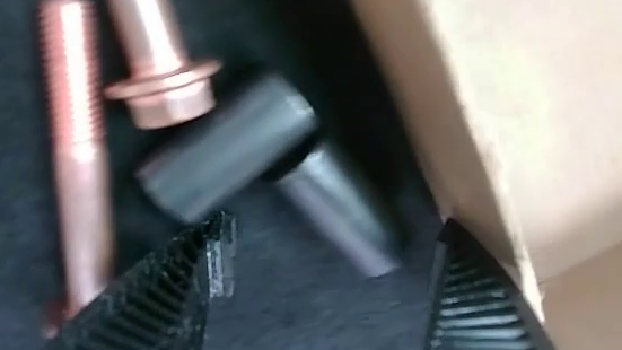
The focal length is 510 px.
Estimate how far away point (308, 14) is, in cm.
11.4
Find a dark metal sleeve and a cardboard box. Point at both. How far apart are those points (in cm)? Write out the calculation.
Dark metal sleeve: pixel (231, 147), depth ≈ 10.6 cm
Cardboard box: pixel (500, 59), depth ≈ 12.5 cm
Gap in the image plane ≈ 6.8 cm
Depth gap = 12.5 − 10.6 = 1.9 cm
Total distance = √(gap in the image plane² + depth gap²) = √(6.8² + 1.9²) = 7.1 cm
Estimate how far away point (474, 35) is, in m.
0.121
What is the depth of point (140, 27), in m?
0.096
